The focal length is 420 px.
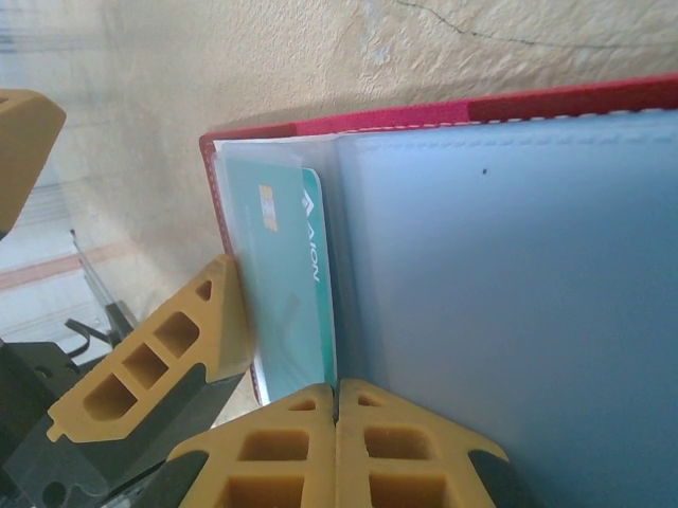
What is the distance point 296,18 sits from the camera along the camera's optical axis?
0.087 metres

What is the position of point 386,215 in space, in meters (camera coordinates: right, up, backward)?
(0.009, 0.007, -0.077)

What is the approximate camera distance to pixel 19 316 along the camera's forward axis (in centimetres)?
60.4

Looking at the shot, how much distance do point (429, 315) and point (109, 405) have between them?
91 millimetres

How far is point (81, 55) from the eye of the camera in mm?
240

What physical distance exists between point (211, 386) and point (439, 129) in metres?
0.094

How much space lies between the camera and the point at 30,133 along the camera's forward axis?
15.9cm

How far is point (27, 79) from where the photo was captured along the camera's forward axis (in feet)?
1.554

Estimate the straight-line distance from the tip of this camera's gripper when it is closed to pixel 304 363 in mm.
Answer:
21

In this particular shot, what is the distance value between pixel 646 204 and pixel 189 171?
151 millimetres

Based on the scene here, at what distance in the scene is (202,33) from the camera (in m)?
0.120

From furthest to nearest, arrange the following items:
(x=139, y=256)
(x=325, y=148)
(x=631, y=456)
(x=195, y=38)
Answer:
(x=139, y=256)
(x=195, y=38)
(x=325, y=148)
(x=631, y=456)

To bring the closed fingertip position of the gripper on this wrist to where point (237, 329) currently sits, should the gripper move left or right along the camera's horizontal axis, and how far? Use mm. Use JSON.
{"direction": "left", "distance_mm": 31}

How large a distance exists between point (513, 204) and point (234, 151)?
82mm

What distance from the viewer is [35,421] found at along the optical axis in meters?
0.132

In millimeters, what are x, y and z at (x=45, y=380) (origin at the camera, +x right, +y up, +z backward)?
(-104, -46, -148)

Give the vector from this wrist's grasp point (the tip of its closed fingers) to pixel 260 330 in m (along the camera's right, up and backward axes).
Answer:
(-0.025, 0.009, -0.038)

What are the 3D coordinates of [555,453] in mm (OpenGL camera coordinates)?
(34, -31, -64)

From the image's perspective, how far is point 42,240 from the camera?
1.946 feet

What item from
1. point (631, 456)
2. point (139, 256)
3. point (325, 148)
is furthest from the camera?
point (139, 256)

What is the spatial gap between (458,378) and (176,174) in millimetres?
144

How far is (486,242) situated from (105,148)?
0.889 feet

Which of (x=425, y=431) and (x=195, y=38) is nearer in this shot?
(x=425, y=431)

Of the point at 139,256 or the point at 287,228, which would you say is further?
the point at 139,256

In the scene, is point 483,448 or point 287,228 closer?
point 483,448

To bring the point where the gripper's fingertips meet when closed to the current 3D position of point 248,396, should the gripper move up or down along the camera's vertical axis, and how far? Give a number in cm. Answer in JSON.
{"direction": "down", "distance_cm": 3.2}

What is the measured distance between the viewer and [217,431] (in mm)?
70
